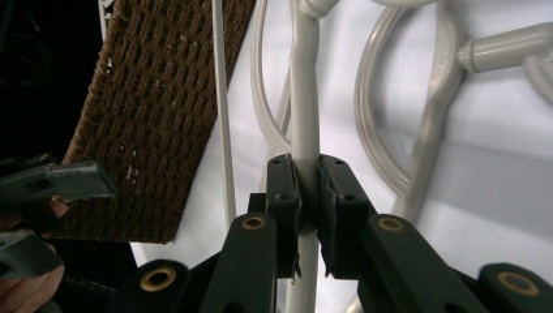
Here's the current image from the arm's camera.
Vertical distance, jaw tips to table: 5.2 cm
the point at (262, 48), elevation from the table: 0.0 cm
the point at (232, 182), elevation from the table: 0.0 cm
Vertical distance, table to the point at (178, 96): 4.8 cm
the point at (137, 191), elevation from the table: 5.8 cm
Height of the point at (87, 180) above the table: 11.3 cm
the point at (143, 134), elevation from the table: 6.8 cm
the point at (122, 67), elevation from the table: 10.3 cm
